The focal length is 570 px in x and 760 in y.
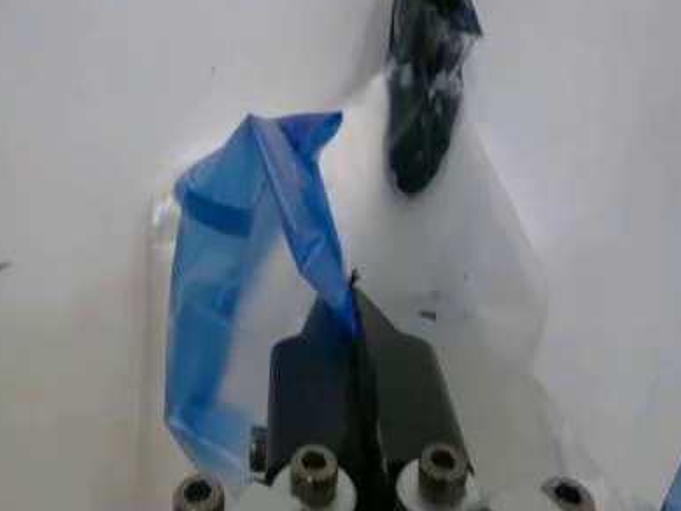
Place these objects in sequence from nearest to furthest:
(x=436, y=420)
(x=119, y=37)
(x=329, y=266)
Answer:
(x=436, y=420) < (x=329, y=266) < (x=119, y=37)

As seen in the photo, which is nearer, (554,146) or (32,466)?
(32,466)

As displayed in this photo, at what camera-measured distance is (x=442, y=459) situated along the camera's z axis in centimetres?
8.8

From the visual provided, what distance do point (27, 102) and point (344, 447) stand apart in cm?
27.7

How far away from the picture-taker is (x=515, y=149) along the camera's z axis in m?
0.453

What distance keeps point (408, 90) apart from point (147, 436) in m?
0.232

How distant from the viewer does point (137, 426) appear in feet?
1.229

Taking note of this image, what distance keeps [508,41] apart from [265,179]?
344 mm

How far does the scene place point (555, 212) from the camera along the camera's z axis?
1.613 feet

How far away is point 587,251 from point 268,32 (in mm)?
329

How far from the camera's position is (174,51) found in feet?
1.065

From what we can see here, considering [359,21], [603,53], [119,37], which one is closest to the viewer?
[119,37]

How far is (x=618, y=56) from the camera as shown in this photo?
0.473 meters

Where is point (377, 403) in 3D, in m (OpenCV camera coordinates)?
(0.006, 0.020, 0.100)

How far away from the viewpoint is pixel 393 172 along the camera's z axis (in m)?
0.363

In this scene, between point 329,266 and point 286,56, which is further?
point 286,56

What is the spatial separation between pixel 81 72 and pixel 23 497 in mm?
214

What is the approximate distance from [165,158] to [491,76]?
233 millimetres

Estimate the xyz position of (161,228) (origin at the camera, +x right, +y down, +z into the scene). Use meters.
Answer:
(-0.108, -0.012, 0.340)

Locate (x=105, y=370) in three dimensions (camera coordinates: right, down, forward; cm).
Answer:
(-15.3, 5.6, 35.7)

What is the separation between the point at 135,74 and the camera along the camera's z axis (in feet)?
1.044

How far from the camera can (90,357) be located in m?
0.350

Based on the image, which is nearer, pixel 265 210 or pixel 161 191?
pixel 265 210
